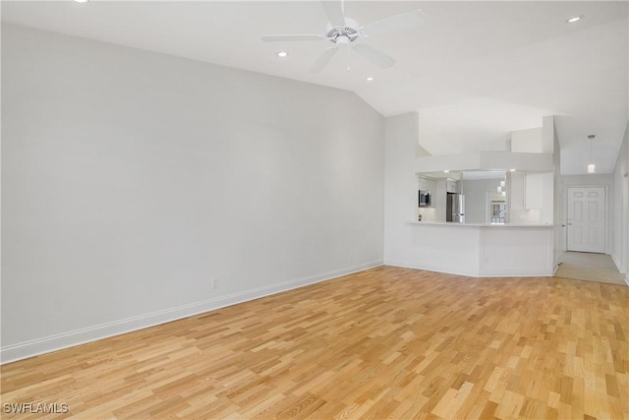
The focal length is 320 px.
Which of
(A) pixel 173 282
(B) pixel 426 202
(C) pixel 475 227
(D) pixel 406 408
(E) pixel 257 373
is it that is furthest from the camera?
(B) pixel 426 202

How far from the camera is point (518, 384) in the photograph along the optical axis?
2.41 m

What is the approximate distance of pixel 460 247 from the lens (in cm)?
622

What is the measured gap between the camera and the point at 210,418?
6.73 feet

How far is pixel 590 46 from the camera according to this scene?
3.95m

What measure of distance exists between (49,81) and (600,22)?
5.62 meters

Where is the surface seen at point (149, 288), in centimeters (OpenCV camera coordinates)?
(-185, 88, 360)

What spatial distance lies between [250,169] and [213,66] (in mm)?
1395

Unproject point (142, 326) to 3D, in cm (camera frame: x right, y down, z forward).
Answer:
(-190, 128, 353)

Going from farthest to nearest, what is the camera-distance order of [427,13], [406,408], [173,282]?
[173,282]
[427,13]
[406,408]

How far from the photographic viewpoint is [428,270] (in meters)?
6.58

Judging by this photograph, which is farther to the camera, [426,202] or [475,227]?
[426,202]

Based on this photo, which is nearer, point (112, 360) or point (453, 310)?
point (112, 360)

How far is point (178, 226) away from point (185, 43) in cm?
205

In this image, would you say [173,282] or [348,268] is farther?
[348,268]

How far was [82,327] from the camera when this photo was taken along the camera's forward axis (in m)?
3.15

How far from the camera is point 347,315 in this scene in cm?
395

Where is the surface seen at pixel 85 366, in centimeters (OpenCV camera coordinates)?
(-194, 133, 271)

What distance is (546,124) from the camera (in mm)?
5945

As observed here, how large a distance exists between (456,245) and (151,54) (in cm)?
586

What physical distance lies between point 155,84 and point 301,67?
1.92 meters

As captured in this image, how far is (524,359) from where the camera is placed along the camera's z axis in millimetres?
2805

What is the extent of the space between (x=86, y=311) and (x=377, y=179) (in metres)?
5.55
